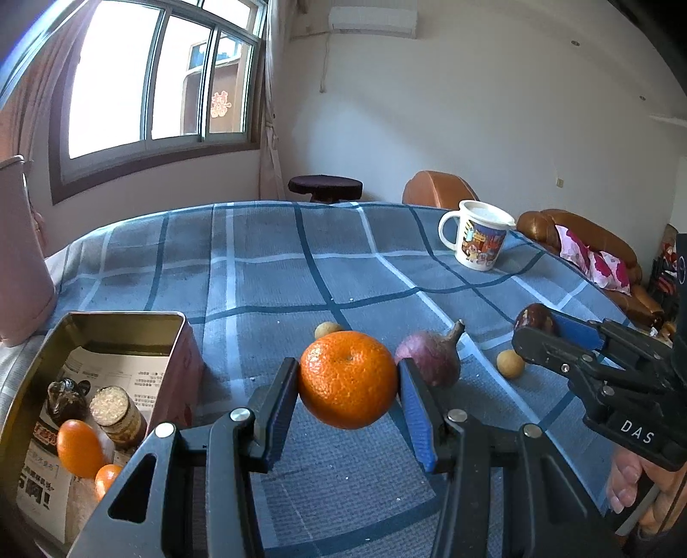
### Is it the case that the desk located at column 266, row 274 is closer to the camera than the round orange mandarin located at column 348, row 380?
No

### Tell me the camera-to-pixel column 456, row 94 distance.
1.73 m

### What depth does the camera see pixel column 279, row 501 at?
0.11 m

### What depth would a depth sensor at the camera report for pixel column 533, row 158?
1.86 m

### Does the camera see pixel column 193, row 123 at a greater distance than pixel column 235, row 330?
Yes

